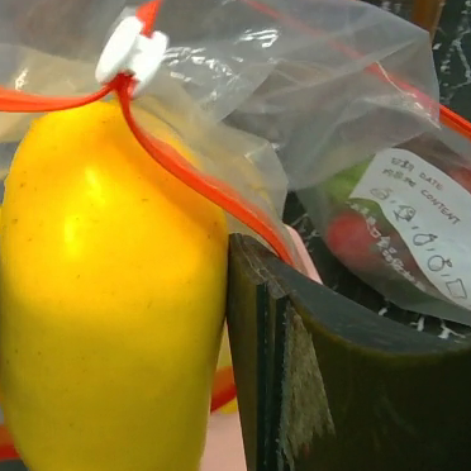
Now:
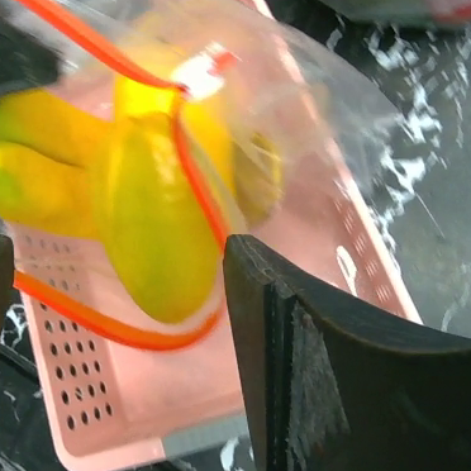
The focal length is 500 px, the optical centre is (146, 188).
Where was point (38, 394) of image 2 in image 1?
out of view
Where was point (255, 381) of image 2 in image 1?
on the gripper
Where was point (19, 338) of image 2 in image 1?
out of view
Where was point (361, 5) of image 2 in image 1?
[414, 303]
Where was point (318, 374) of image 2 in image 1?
on the gripper
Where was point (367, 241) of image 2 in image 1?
out of view
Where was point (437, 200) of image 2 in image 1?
out of view
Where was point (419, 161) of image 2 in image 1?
out of view
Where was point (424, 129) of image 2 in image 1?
out of view
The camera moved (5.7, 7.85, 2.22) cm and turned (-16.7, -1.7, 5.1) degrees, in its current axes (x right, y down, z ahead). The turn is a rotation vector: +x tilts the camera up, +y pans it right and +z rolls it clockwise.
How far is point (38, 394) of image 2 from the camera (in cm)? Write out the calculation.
Same point in image 1: out of view, so can't triangulate
Depth ~ 39.1 cm
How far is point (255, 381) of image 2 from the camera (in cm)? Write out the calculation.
Same point in image 1: it moves with the camera, so can't triangulate
Depth ~ 11.5 cm
